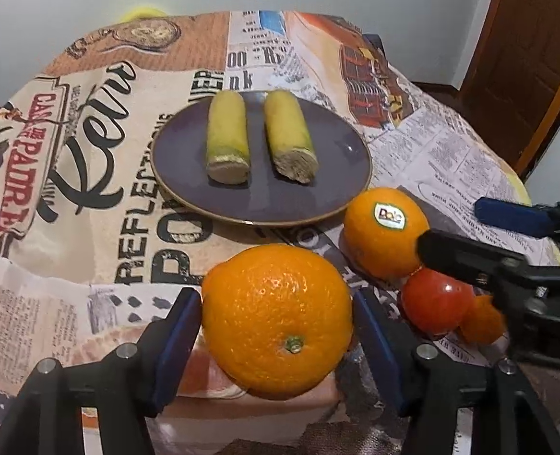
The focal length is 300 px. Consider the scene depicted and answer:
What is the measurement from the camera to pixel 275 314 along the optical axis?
10.5 centimetres

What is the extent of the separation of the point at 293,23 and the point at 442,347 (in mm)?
582

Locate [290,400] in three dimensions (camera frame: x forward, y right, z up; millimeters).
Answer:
(136, 6, -91)

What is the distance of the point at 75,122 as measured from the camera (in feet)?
0.84

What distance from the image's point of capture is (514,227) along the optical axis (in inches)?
5.48

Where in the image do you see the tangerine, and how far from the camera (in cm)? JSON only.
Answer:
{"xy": [482, 323], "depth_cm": 15.6}

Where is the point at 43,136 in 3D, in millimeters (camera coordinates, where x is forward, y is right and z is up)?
(248, -273, 102)

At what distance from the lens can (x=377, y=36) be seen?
1.21 meters

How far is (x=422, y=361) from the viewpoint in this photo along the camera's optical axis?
0.07 metres

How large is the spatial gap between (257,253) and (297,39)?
0.48 meters

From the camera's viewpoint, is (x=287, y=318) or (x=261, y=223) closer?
(x=287, y=318)

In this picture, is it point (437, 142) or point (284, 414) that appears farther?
point (437, 142)

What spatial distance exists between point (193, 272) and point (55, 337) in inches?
4.21

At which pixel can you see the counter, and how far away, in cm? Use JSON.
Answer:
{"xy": [38, 292], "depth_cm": 15.2}

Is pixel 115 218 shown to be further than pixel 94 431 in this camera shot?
Yes

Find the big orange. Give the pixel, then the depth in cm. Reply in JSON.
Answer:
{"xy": [277, 320], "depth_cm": 10.4}

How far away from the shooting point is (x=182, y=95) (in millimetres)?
332

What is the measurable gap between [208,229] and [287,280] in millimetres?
113

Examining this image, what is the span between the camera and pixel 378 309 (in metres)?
0.10

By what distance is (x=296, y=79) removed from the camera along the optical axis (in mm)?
374
